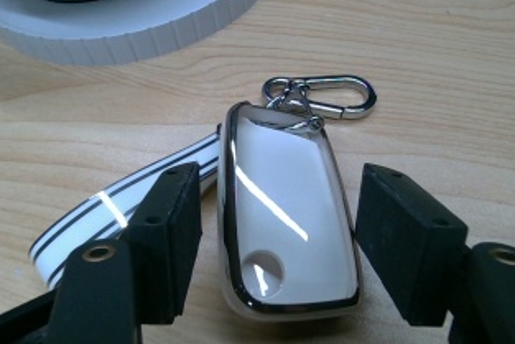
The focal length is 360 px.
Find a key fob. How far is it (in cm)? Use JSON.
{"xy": [288, 251], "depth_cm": 10.0}
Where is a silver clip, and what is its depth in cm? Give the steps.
Pixel: (292, 101)
Edge pixels: (265, 97), (375, 97)
Size in pixels = 375 - 265 = 110 px
Actual size ≈ 4.4 cm
Distance = focal length · actual size / size in pixels = 360 · 4.4 / 110 = 14.4 cm
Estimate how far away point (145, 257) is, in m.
0.070
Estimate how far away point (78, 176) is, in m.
0.138
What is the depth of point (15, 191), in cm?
13.7
